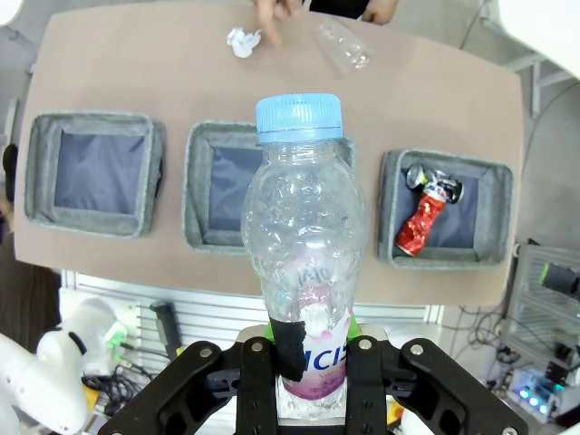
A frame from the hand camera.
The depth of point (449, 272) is 67.4 cm.
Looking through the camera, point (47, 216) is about 56.5 cm away.
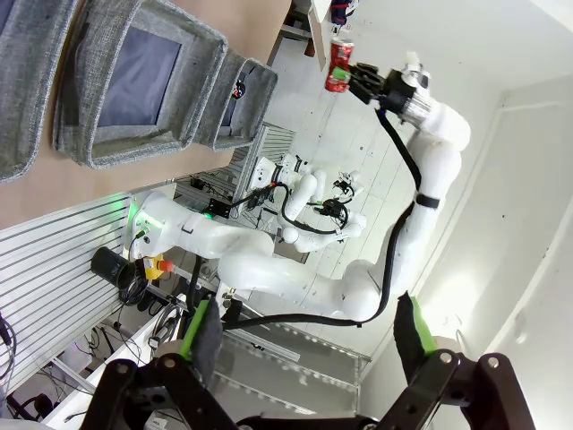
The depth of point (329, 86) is 69.3 cm.
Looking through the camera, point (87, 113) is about 30.3 cm away.
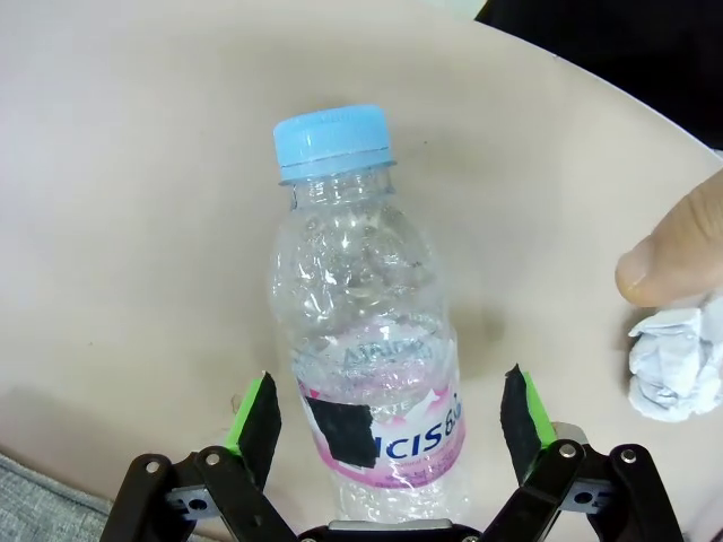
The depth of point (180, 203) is 13.6 cm.
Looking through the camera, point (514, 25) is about 12.7 cm away.
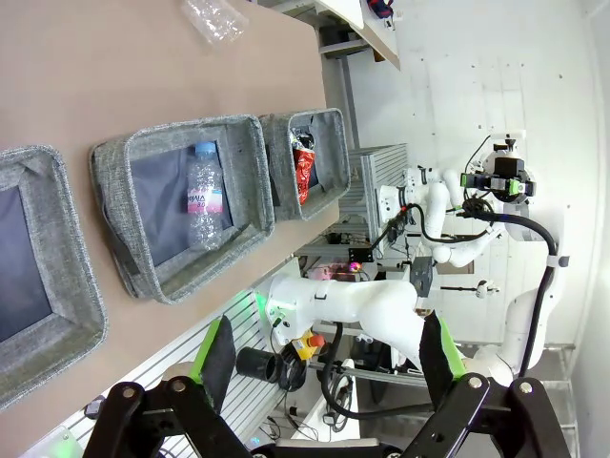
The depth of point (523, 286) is 299.8 cm.
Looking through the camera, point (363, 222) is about 259.1 cm away.
